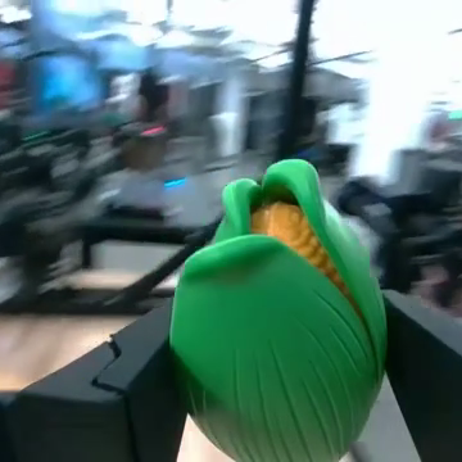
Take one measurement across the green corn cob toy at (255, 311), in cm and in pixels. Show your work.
True size ~ 4.1 cm
Edges: (173, 311), (383, 311)
Size in pixels = 383 - 173 = 210 px
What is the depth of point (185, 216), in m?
0.96
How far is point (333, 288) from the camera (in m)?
0.07
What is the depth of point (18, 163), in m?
0.46
